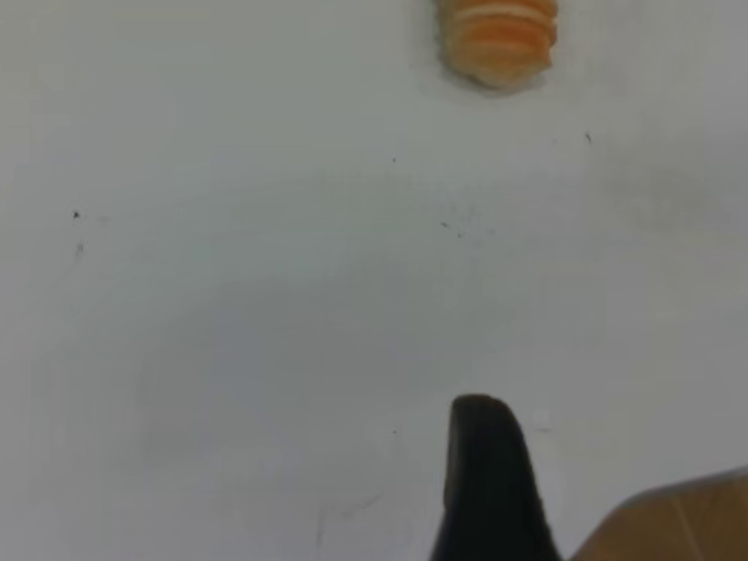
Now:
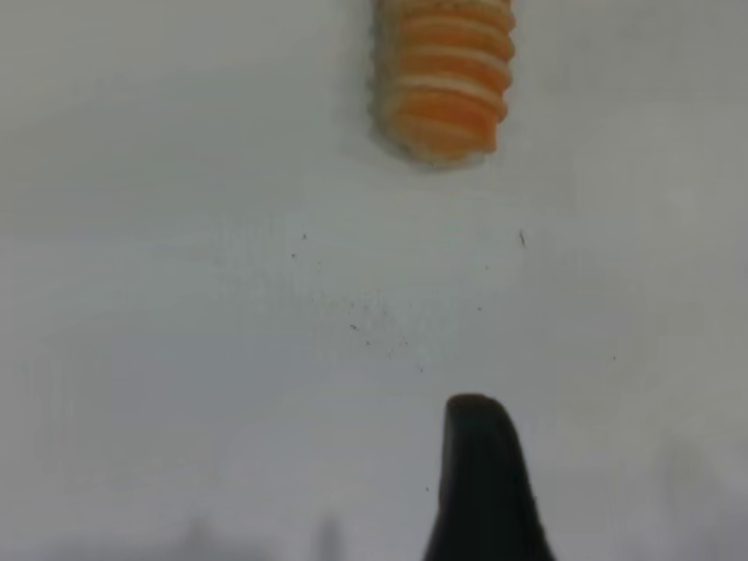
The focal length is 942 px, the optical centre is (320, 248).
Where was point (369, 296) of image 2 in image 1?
[455, 199]
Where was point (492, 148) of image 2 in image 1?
[547, 64]
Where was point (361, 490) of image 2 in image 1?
[467, 353]
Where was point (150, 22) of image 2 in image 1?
[249, 17]
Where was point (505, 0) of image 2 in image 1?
out of view
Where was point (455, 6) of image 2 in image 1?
out of view
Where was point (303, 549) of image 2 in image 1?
[421, 404]
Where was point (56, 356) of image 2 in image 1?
[196, 271]
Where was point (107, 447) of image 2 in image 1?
[244, 336]
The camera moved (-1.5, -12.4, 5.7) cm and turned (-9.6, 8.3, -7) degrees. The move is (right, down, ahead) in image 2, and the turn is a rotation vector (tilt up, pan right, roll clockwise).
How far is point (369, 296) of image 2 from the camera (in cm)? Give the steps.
Same point in image 1: (455, 199)
Lens distortion: small
Without the rotation = (455, 199) rotated by (9.6, -8.3, 7) degrees = (334, 48)
Shift in y = 48 - 296 = -248 px
Pixels from centre = 48 - 248 = -200 px
Depth = (focal length × move down - pixels from centre × move ahead) / shift = (942 × (-12.4) - (-200) × 5.7) / (-248) = (-11680.8 - (-1140)) / (-248) = -10540.8 / (-248) = 42.5 cm
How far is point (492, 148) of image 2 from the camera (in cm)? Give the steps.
Same point in image 1: (547, 64)
Lens distortion: small
Without the rotation = (547, 64) rotated by (9.6, -8.3, 7) degrees = (444, -78)
Shift in y = -78 - 148 = -226 px
Pixels from centre = -78 - 248 = -326 px
Depth = (focal length × move down - pixels from centre × move ahead) / shift = (942 × (-12.4) - (-326) × 5.7) / (-226) = (-11680.8 - (-1858.2)) / (-226) = -9822.6 / (-226) = 43.5 cm
